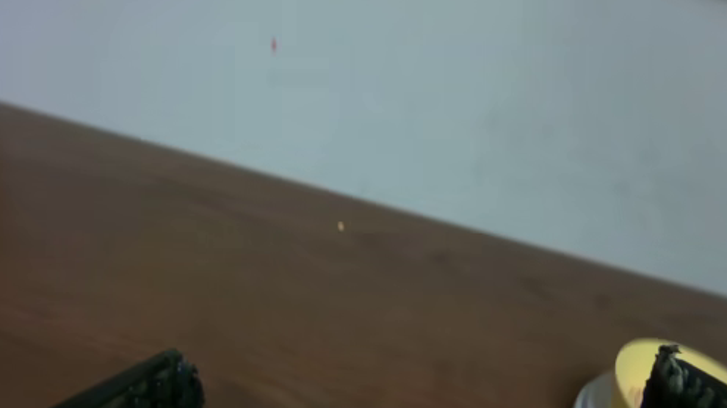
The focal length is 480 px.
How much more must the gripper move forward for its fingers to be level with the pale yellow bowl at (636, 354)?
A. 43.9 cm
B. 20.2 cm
B. 20.2 cm
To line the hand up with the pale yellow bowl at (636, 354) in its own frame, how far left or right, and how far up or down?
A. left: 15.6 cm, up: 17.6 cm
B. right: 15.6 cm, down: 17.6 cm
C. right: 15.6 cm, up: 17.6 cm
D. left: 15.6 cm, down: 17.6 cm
B. right: 15.6 cm, down: 17.6 cm
